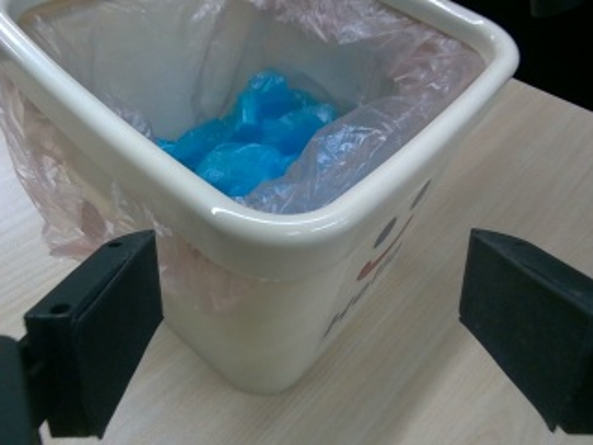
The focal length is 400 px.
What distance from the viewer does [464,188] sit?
325 millimetres

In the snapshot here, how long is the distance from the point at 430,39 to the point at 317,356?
16.8 cm

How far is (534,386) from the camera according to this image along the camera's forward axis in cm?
7.6

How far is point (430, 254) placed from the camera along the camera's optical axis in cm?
27.9

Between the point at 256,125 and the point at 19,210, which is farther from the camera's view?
the point at 19,210

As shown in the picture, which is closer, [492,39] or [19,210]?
[492,39]

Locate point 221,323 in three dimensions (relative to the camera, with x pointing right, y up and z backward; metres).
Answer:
(-0.031, -0.041, -0.162)

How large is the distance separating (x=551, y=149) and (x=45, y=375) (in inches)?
16.38

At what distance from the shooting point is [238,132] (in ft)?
0.774

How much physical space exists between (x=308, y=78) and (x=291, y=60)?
0.049ft

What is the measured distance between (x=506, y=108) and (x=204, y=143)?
0.315m

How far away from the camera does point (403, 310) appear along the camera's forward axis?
249 mm

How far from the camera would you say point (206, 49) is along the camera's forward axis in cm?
23.5

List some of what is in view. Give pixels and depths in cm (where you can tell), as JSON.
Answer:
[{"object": "clear plastic liner", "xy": [369, 130]}, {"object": "bin", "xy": [258, 227], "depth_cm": 9.7}]

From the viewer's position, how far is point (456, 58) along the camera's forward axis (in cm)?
18.3

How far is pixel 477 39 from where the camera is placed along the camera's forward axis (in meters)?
0.175

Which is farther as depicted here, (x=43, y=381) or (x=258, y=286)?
(x=258, y=286)

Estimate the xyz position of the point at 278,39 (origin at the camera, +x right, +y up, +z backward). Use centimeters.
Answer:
(-1.1, 10.8, -23.5)
